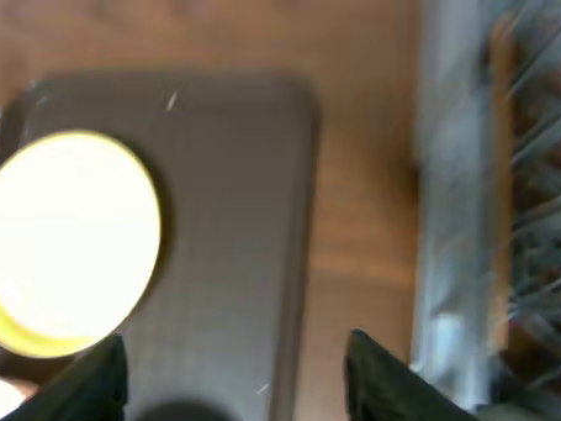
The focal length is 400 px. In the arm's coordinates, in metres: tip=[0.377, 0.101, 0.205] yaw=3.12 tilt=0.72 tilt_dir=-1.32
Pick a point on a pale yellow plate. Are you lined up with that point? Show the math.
Pale yellow plate: at (63, 241)
Where the gripper would land if lowered straight down: (295, 339)
Offset right in the image ≈ -0.197 m
Offset up in the image ≈ 0.079 m
Image right, in the arm's axes = (cos(yaw), sin(yaw)) = (cos(3.12), sin(3.12)) = (-1.000, 0.022)
Image up, in the arm's axes = (-sin(yaw), cos(yaw)) = (-0.022, -1.000)
Move = offset right * image right + offset up * image up = -0.197 * (-1.000, 0.022) + 0.079 * (-0.022, -1.000) = (0.195, -0.083) m
Target = tip + move = (0.377, 0.101) + (0.195, -0.083) = (0.572, 0.018) m
Length of the move = sqrt(0.195^2 + (-0.083)^2) = 0.212 m
Lined up (within 0.02 m)? 0.212 >= 0.02, so no
